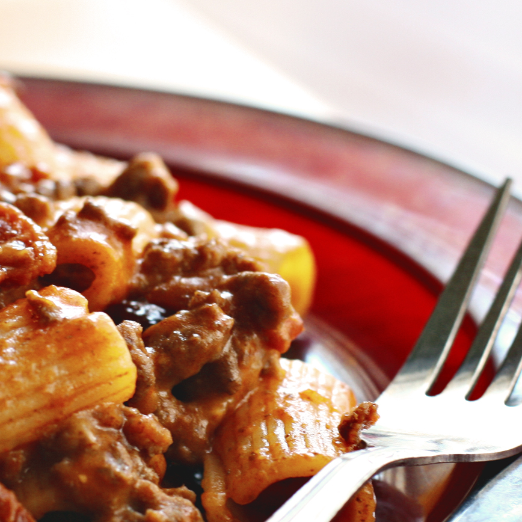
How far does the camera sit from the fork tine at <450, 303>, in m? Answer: 0.281 metres
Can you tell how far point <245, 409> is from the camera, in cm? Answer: 25.3 centimetres
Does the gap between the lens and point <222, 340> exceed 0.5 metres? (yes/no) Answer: no
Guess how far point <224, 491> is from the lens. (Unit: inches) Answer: 9.5 inches
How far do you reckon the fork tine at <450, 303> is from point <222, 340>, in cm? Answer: 5.4 centimetres
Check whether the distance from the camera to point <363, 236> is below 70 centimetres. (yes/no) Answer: yes
